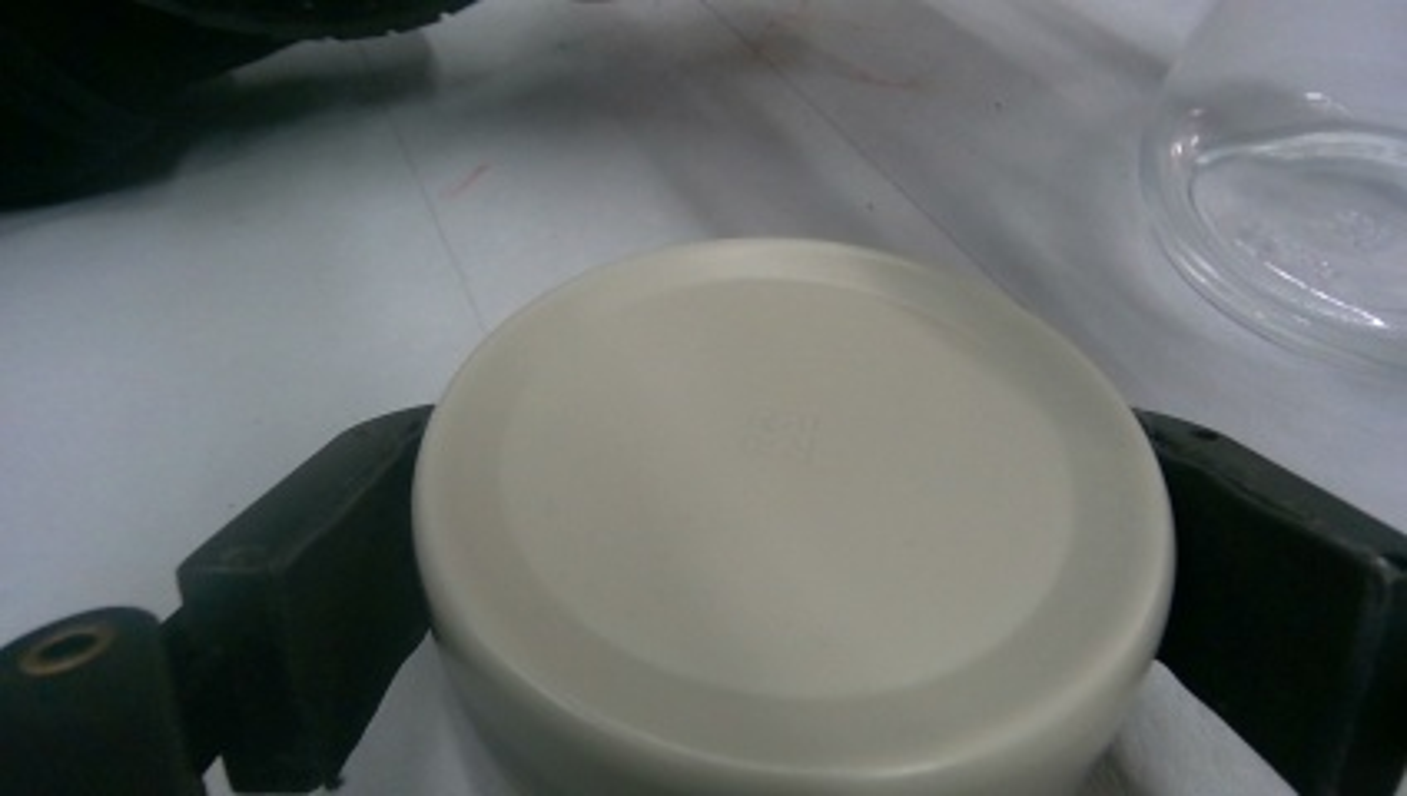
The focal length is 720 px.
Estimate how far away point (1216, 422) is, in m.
0.120
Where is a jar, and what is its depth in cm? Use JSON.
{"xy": [1295, 213], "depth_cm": 14.4}
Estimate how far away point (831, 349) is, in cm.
8.4
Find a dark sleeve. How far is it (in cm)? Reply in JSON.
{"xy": [147, 84], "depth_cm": 15.4}
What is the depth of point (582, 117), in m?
0.176
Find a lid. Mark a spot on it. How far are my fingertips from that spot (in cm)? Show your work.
Where the fingertips would meet: pixel (759, 439), depth: about 11.2 cm
Lid: pixel (794, 482), depth: about 7.2 cm
Forward = object depth - fingertip depth = 7.2 - 11.2 = -4.0 cm
Right of the fingertips: about 0.0 cm
Down from the fingertips: about 0.2 cm
Distance = sqrt(forward^2 + right^2 + down^2) = sqrt((-4.0)^2 + 0.0^2 + 0.2^2) = 4.0 cm
